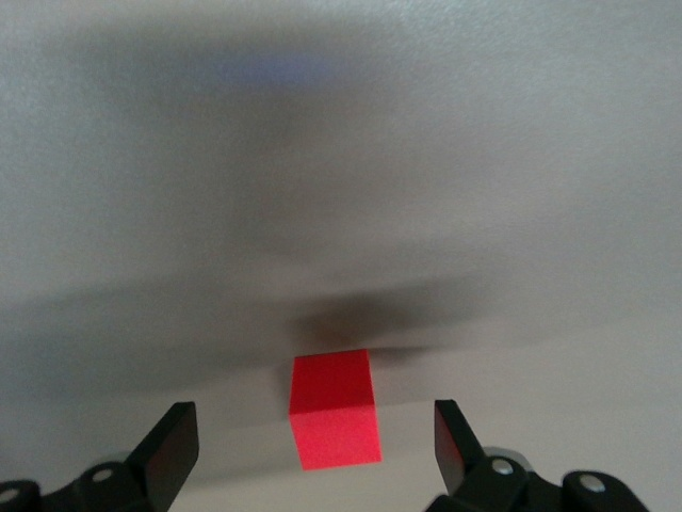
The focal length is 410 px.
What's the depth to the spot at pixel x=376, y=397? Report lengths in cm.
20.5
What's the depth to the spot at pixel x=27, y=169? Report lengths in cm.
14.7
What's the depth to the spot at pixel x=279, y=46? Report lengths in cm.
13.2
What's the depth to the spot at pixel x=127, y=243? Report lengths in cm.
16.2
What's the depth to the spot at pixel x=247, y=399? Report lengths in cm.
20.2
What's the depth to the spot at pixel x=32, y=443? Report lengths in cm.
21.1
